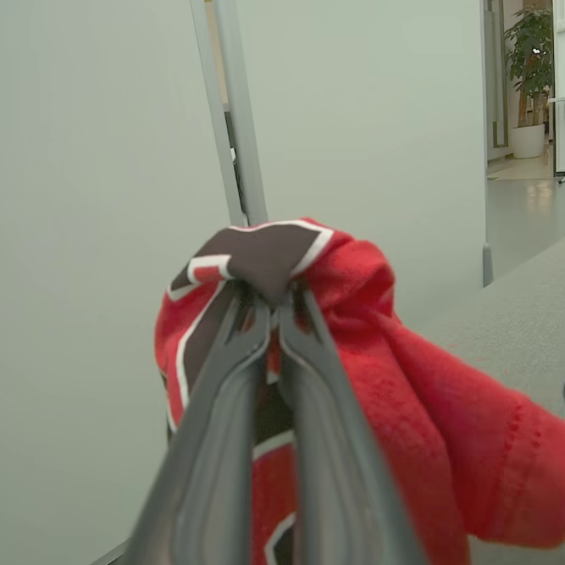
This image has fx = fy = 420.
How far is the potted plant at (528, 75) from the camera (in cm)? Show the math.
Physical size: about 139.3 cm
Opposite edges: (528, 8), (530, 157)
Size in the image = sqrt((530 - 528)^2 + (157 - 8)^2) = 149 px
Depth = focal length * physical size / size in the image = 420 * 139.3 / 149 = 392.7 cm
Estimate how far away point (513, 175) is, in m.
4.02
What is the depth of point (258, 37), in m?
0.75
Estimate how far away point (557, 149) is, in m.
3.53
